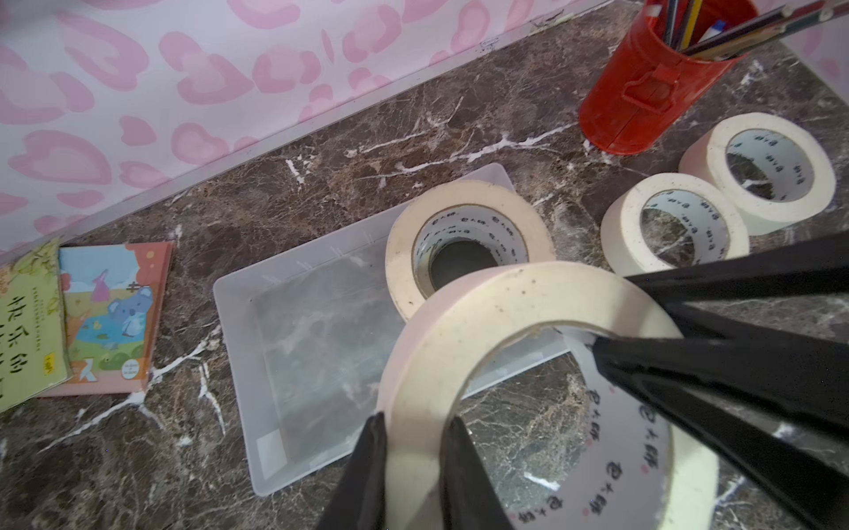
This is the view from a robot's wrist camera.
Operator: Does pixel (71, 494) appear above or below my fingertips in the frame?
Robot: below
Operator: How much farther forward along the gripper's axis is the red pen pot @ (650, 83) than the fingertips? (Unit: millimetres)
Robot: 245 millimetres
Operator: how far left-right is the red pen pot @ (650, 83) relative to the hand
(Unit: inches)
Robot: right by 8.3 inches
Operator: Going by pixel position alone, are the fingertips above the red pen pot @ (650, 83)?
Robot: no
